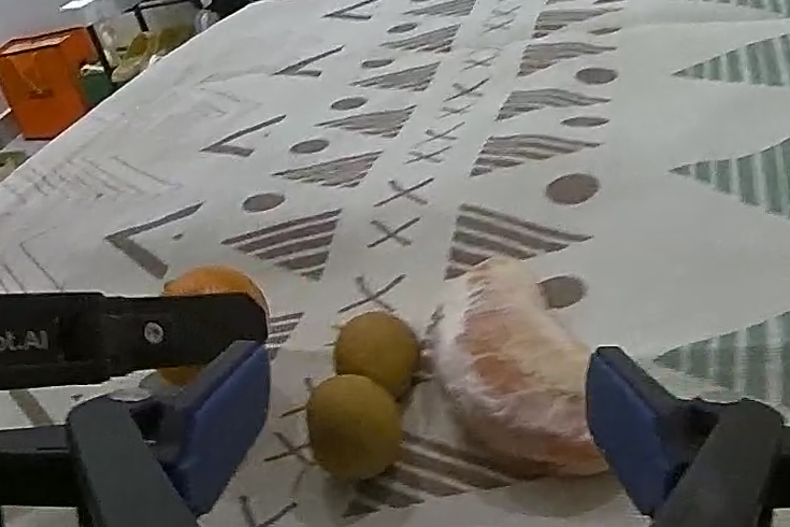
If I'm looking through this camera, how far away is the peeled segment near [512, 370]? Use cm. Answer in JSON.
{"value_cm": 20.2}
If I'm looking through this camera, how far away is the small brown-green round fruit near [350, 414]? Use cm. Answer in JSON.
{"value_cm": 19.9}
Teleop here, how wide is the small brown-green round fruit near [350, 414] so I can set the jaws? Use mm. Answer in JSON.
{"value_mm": 24}
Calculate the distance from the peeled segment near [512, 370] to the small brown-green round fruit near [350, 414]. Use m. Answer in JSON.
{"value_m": 0.043}
